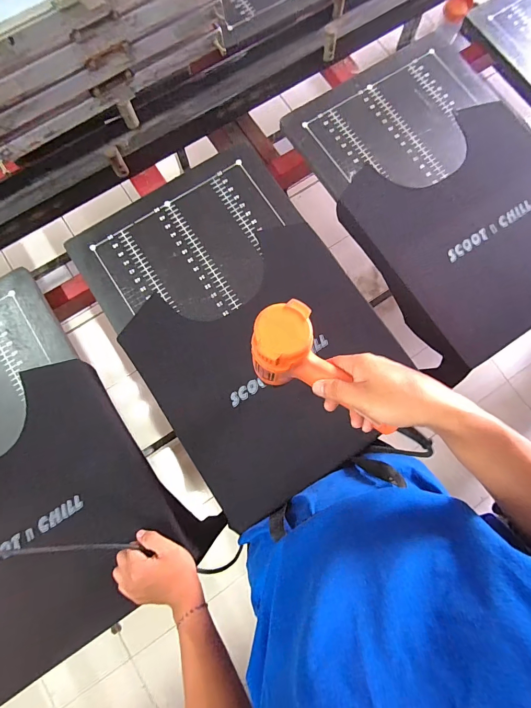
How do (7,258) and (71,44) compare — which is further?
(7,258)

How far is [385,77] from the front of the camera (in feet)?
2.250

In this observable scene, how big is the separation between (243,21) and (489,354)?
2.817 ft

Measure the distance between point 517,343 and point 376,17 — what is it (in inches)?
52.81

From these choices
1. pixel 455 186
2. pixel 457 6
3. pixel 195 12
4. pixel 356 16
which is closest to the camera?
pixel 195 12

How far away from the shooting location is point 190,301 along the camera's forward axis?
606 millimetres

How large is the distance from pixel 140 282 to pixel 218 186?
23.5 centimetres

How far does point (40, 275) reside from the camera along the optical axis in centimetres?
147.8

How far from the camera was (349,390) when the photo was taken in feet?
1.103

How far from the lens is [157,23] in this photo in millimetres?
553

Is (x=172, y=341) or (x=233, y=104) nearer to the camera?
(x=172, y=341)

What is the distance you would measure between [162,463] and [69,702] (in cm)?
105.1

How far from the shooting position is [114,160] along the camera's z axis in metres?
0.603

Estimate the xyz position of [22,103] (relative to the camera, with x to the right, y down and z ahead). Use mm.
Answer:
(-396, -408, 548)

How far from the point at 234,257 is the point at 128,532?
19.54 inches

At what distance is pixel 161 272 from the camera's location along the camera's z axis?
0.617 meters

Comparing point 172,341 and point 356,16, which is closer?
point 172,341

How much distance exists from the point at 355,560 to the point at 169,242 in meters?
0.569

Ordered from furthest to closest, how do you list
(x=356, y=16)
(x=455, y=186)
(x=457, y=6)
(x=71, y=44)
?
1. (x=457, y=6)
2. (x=356, y=16)
3. (x=455, y=186)
4. (x=71, y=44)

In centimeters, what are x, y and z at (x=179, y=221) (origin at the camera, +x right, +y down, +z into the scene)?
(-16.1, -24.7, 63.1)

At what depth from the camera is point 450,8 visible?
1.558 metres

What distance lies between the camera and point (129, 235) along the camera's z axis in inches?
24.74

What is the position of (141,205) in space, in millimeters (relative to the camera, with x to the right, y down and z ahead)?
(-240, -287, 650)
